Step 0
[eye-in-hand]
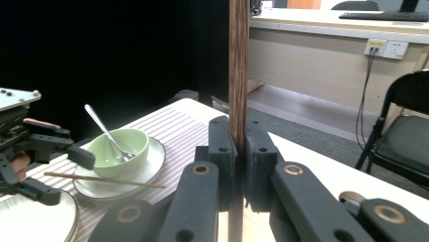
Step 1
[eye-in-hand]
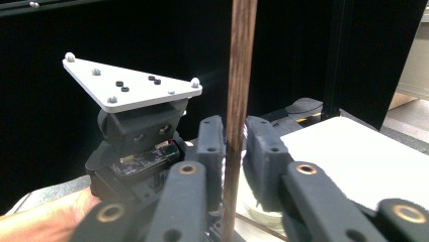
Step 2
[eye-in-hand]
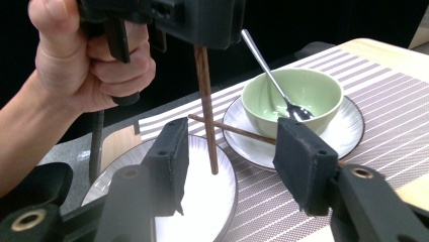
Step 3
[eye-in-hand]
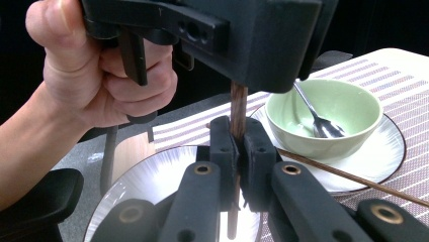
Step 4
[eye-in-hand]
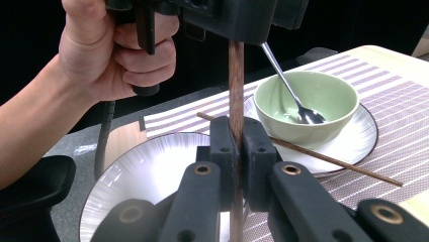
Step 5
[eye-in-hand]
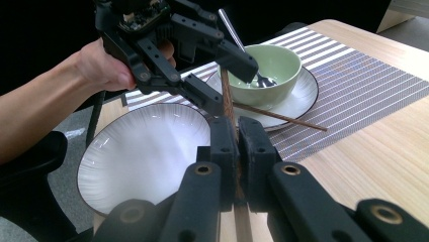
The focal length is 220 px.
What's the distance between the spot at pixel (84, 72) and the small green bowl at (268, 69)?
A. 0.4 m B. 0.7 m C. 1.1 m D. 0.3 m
D
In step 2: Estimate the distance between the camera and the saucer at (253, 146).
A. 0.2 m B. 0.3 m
B
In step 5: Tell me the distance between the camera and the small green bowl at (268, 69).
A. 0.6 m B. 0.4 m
B
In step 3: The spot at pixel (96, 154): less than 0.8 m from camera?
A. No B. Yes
A
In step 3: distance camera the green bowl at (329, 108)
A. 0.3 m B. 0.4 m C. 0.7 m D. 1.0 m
A
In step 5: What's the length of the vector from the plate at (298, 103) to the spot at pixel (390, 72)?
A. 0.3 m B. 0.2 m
B
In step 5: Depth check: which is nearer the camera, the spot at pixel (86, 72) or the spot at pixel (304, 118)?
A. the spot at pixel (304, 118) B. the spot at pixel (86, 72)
B
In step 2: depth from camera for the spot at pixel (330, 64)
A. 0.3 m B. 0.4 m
B
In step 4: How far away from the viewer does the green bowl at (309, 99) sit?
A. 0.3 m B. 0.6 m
A
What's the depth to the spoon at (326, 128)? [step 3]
0.3 m
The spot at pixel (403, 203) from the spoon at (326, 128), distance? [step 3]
0.1 m
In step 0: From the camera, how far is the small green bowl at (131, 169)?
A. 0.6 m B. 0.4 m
B
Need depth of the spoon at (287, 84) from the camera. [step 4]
0.3 m
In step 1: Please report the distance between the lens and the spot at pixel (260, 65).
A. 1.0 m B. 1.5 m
B
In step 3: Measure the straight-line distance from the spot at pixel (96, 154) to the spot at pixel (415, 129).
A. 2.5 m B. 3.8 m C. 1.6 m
C
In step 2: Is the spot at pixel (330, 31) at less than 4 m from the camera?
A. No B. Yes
B
